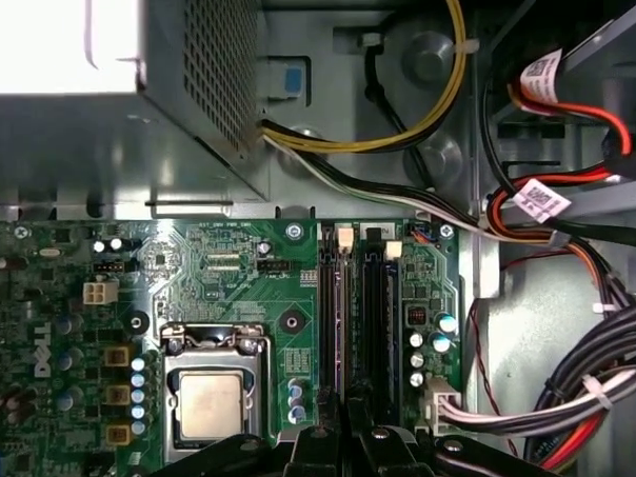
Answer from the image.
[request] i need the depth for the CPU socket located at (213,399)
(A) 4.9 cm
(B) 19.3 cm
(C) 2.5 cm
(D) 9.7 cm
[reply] B
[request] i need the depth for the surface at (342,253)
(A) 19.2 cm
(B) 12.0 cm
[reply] A
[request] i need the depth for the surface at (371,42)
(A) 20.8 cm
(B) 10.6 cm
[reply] A
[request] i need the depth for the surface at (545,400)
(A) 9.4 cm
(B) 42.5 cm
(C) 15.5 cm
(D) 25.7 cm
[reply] C
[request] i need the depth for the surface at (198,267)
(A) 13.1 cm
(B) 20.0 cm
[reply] B
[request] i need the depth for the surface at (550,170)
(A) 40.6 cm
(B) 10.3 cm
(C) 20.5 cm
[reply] C
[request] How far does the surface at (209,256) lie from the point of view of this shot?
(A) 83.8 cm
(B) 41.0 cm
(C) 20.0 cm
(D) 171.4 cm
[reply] C
